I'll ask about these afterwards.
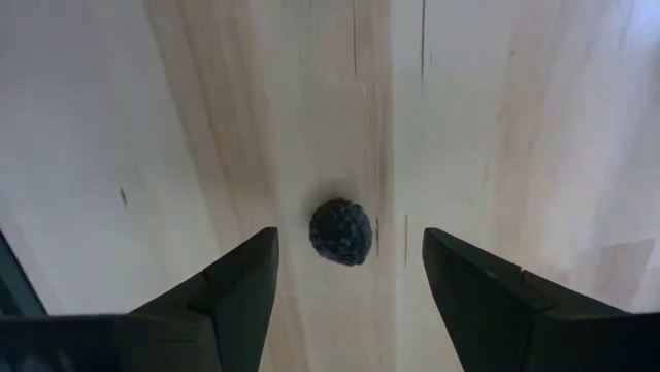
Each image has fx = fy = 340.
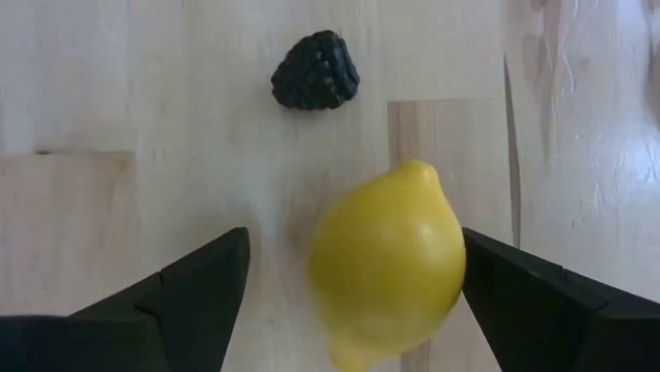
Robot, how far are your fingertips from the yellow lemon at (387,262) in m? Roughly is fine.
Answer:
0.03 meters.
